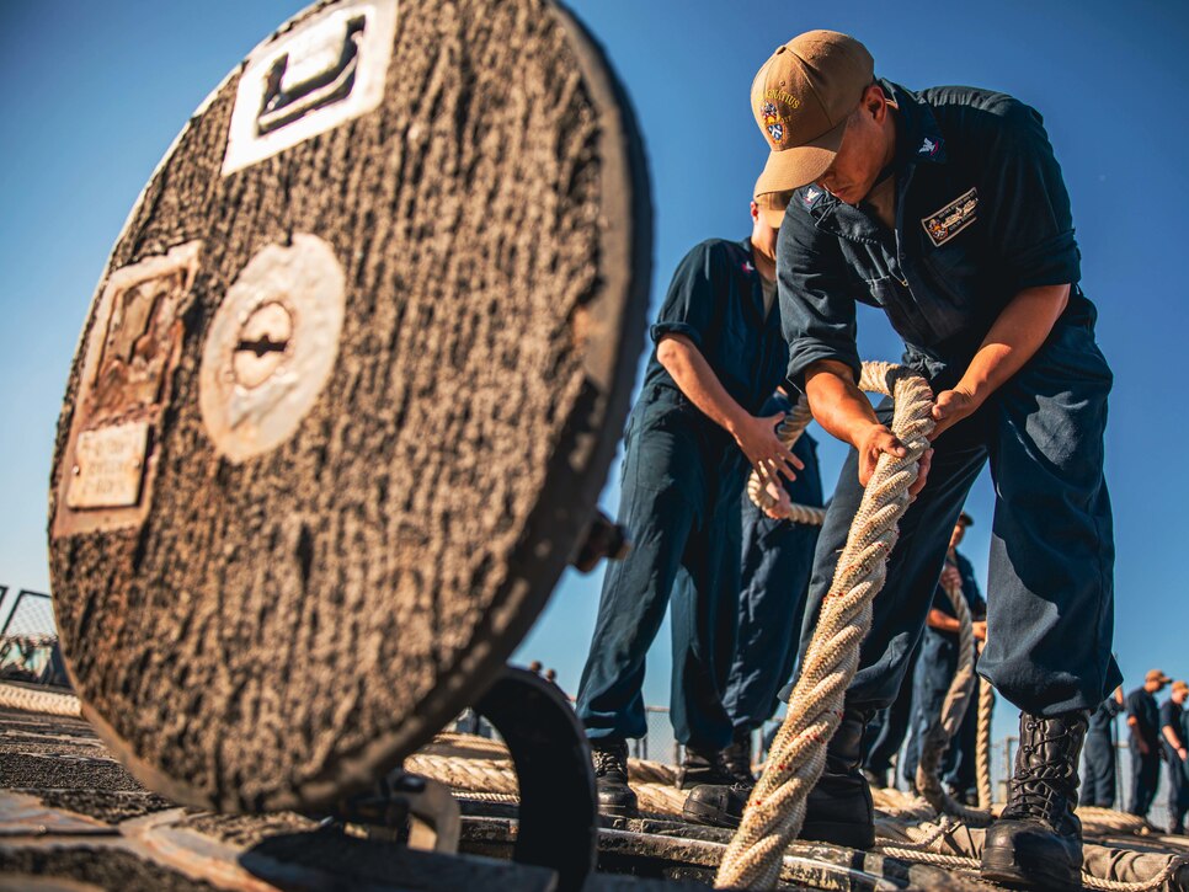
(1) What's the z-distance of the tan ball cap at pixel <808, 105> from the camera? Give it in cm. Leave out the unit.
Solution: 202.0
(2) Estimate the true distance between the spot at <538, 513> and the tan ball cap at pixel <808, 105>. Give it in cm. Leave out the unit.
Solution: 127.9
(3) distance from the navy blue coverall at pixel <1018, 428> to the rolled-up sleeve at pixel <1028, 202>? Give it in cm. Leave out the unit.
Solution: 40.9
